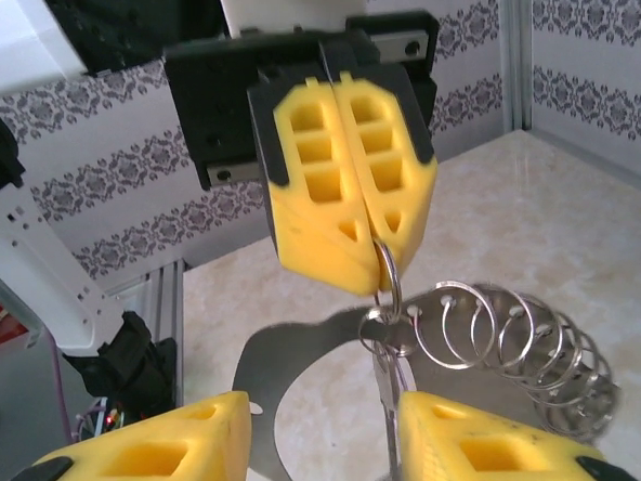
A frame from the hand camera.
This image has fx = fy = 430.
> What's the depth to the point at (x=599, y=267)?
It's roughly 524 mm from the lens.
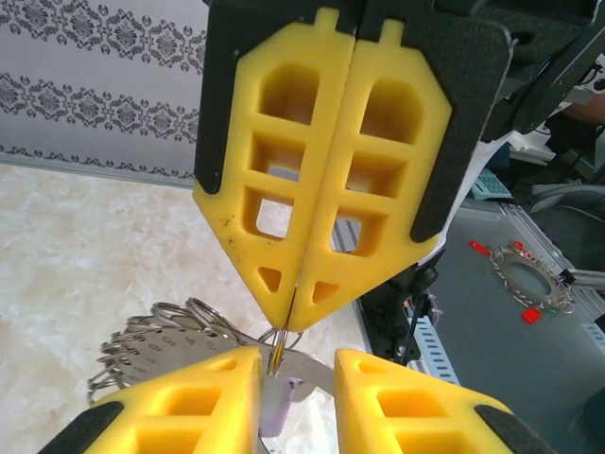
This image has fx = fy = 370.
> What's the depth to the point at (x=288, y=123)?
It's roughly 71 mm from the lens.
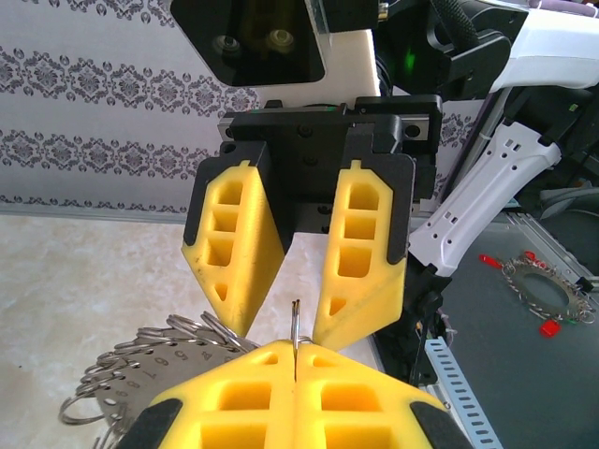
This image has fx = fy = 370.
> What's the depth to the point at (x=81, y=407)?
It's roughly 399 mm from the lens.
